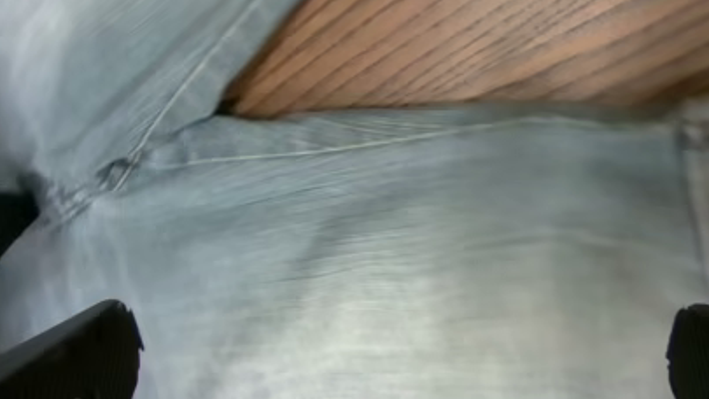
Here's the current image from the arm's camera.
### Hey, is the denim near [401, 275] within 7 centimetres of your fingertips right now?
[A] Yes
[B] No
B

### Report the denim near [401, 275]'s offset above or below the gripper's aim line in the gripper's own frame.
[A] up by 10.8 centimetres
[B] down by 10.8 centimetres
B

